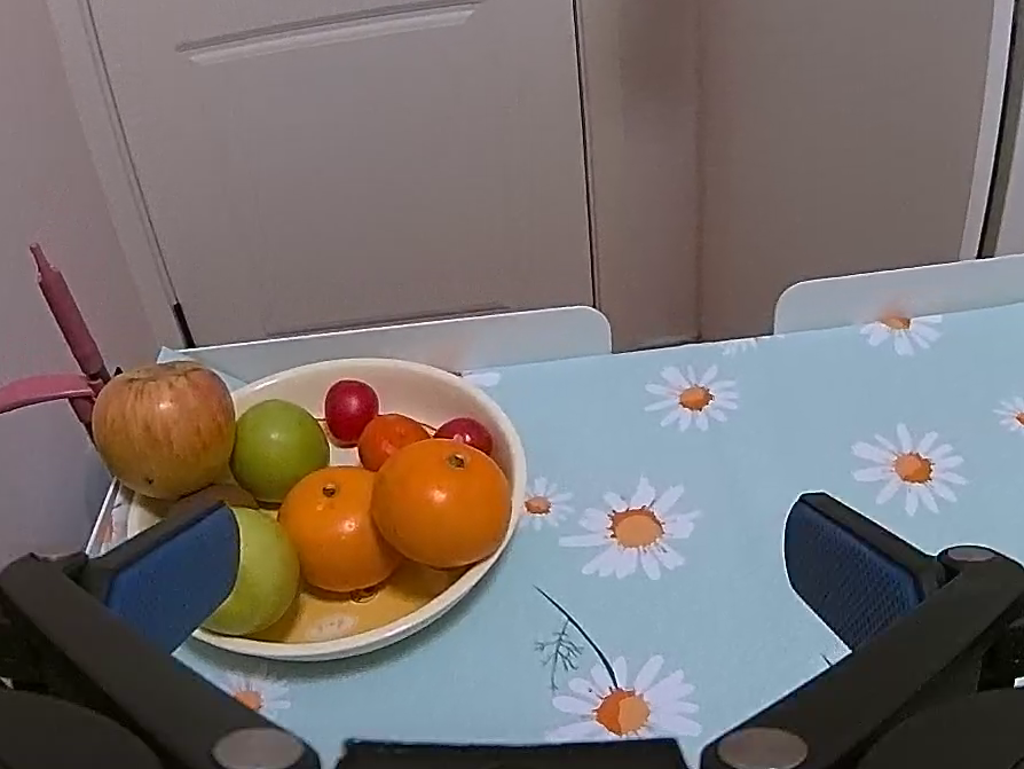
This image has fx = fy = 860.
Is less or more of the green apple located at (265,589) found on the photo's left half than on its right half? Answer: More.
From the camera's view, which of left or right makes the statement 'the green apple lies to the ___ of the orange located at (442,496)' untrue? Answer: Right.
